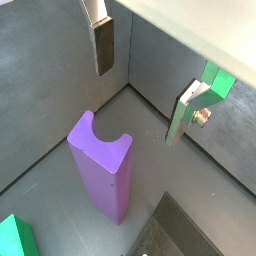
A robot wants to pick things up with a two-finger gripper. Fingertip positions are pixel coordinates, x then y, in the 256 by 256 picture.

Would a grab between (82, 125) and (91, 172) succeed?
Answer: No

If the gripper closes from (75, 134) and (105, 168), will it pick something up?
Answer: No

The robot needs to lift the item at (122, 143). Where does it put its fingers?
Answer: [[70, 172], [133, 144]]

